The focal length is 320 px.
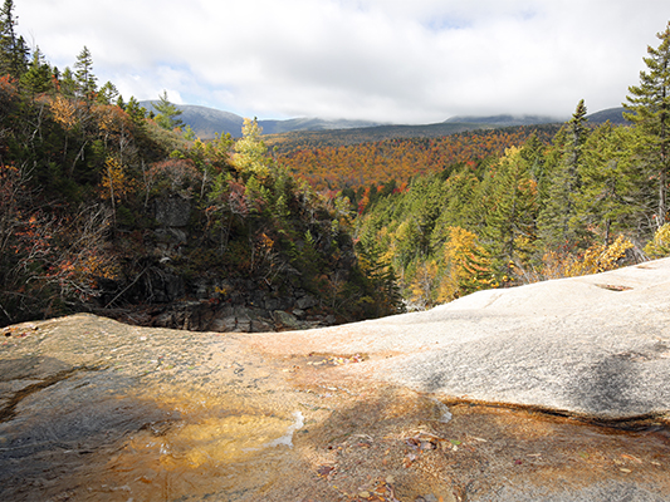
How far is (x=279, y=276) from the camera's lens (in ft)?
108

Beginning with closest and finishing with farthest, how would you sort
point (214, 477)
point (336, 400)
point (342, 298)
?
point (214, 477)
point (336, 400)
point (342, 298)

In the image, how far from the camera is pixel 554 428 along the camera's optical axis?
4.29 metres

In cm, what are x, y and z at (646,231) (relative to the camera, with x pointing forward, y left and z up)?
(2748, -2633, 164)

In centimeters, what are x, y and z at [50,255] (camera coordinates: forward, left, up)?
(1488, 1330, -21)

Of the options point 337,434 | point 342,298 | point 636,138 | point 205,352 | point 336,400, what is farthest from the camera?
point 342,298

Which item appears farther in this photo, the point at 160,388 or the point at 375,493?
the point at 160,388

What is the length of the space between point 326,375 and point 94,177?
26565 millimetres

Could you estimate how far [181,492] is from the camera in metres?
3.48

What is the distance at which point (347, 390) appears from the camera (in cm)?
597

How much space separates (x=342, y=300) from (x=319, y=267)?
5.26m

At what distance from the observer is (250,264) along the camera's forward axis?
3111cm

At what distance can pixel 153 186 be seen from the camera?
27205 millimetres

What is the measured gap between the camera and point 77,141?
80.7ft

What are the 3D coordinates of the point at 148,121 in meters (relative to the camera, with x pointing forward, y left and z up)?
(34.00, 19.85, 13.85)

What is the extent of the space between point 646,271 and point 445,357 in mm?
9822

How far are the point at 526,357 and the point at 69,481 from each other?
6.87 meters

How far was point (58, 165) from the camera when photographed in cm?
2181

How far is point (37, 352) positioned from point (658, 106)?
118 ft

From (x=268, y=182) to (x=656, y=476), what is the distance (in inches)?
1526

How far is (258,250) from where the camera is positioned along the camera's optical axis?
3178cm

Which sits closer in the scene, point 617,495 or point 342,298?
point 617,495

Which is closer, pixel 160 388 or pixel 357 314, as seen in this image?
pixel 160 388
